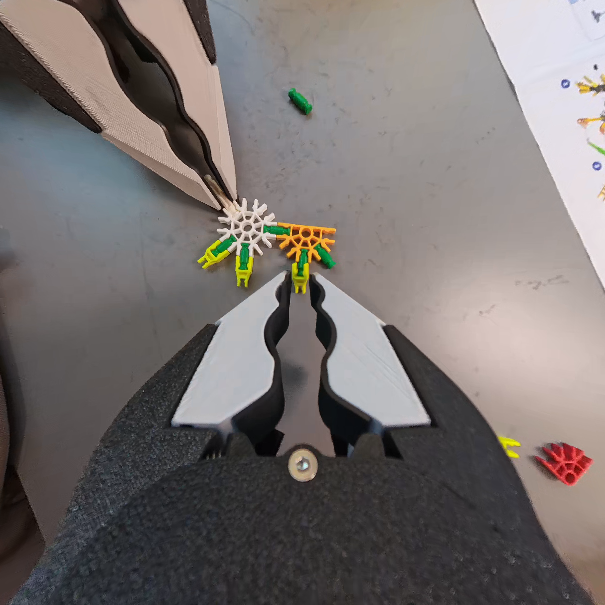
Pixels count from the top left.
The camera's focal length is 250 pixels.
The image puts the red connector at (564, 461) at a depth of 16.0 cm.
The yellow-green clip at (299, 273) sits 16.3 cm from the camera.
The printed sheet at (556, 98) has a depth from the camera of 17.8 cm.
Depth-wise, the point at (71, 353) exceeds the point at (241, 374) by 8.4 cm.
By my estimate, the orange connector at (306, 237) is 16.8 cm from the camera.
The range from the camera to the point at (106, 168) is 16.7 cm.
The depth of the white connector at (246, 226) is 16.7 cm.
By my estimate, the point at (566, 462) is 15.9 cm from the camera.
